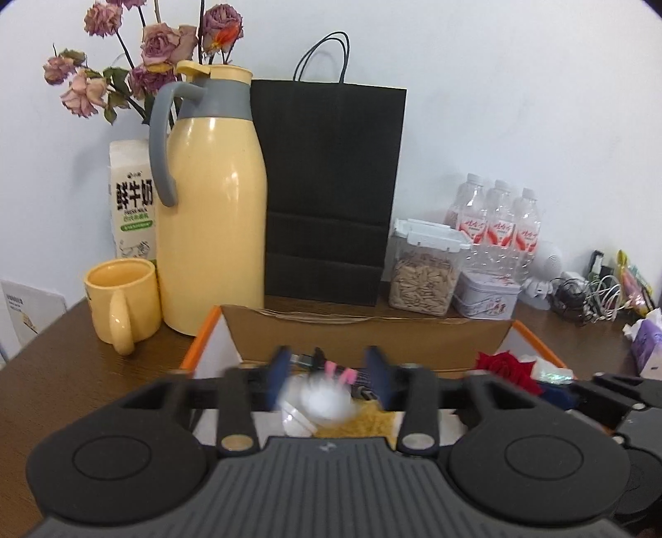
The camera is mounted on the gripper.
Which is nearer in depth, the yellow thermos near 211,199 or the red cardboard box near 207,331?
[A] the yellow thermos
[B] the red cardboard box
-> [B]
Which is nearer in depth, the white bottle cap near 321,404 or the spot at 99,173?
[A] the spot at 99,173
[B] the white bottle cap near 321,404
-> [B]
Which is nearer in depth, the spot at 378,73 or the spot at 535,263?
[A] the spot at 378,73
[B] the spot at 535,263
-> [A]
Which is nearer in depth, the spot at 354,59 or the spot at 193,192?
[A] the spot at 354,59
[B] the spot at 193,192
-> [B]
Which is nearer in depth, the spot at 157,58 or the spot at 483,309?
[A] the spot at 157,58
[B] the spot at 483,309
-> [A]
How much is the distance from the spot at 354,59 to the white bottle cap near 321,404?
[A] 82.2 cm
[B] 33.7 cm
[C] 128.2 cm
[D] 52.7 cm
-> [D]
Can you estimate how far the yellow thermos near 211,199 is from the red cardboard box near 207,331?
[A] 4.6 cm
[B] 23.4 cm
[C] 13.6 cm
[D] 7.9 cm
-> [C]
